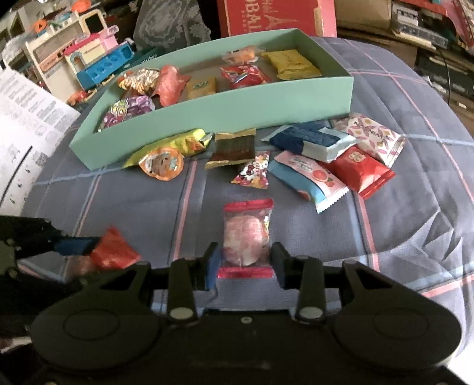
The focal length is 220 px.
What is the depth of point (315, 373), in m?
0.034
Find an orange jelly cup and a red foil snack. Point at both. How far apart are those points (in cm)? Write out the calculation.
Orange jelly cup: pixel (161, 163), depth ≈ 22.2 cm
Red foil snack: pixel (114, 252), depth ≈ 17.2 cm
Offset in the image plane ≈ 9.2 cm
Depth offset = 22.2 − 17.2 = 5.0 cm
Total distance = √(offset in the image plane² + depth offset²) = √(9.2² + 5.0²) = 10.5 cm
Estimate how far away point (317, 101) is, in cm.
22.1
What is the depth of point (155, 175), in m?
0.224
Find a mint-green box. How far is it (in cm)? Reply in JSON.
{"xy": [207, 118], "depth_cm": 23.3}
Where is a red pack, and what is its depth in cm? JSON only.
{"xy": [359, 168], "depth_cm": 17.0}
